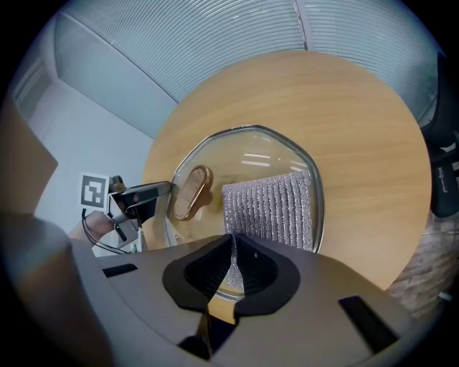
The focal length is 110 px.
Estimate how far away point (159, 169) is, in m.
0.34
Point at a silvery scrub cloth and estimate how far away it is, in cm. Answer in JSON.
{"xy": [271, 208], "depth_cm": 10.1}
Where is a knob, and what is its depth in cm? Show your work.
Position in the image: (190, 193)
Endpoints: (181, 220), (210, 170)
Span in the image = √((210 − 181)² + (220 − 170)²) = 58 px
True span ≈ 7.0 cm
Distance = focal length × true span / span in the image = 110 × 7.0 / 58 = 13.3 cm
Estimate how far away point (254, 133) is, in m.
0.19
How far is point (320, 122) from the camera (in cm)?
14.2
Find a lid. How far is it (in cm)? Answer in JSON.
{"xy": [236, 155], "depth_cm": 19.9}
